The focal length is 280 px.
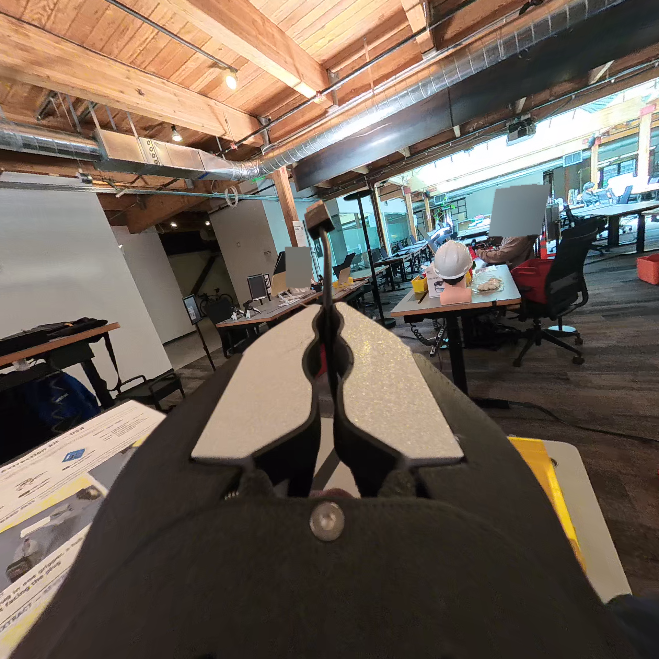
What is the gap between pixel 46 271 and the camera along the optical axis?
3448 millimetres

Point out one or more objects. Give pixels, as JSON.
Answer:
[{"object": "black cable", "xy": [327, 285]}]

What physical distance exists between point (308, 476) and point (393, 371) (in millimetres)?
777

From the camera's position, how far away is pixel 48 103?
2.80m

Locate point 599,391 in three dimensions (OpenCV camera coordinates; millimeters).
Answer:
(1759, 406, 1804)

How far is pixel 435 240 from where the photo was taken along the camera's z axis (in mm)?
3139

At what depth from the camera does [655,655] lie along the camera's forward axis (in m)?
0.27

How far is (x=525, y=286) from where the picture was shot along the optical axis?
7.077ft

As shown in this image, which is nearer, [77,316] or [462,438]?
[462,438]

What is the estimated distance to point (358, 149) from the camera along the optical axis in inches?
159.52

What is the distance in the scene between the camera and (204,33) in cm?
255.6

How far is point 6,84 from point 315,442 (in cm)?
452.0

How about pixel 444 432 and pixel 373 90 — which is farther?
pixel 373 90

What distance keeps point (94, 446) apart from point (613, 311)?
4.06m

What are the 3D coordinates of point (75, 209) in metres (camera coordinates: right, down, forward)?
(-3.467, -1.638, 3.776)

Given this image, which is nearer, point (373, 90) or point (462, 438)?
point (462, 438)

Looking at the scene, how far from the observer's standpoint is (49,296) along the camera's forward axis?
3446 millimetres

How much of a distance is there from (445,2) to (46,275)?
5509mm
